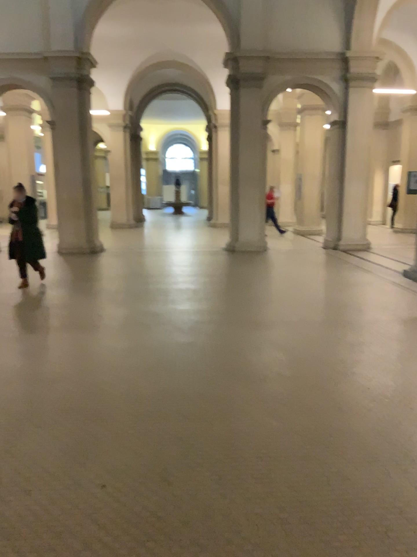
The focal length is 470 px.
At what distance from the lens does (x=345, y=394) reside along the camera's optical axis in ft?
11.5

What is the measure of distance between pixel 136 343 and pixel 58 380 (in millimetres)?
999

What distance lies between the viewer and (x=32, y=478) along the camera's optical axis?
251 cm

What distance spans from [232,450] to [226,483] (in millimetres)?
310

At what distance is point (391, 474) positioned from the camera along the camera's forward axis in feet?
8.34

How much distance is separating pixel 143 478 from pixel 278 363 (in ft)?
6.20

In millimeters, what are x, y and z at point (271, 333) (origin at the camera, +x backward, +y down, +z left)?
(-4898, 636, -672)

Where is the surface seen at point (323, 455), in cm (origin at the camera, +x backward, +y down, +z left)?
(-271, 106, -68)

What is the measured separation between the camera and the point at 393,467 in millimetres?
2602

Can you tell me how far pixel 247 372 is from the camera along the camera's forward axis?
3.90 metres

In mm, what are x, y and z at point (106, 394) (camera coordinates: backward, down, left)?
(-3486, 908, 758)

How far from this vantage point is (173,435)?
292 cm

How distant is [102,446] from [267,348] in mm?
2076

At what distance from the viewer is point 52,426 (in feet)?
9.92

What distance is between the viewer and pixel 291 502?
2.31 metres

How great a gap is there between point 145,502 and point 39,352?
2443 millimetres

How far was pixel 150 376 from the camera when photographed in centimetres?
381
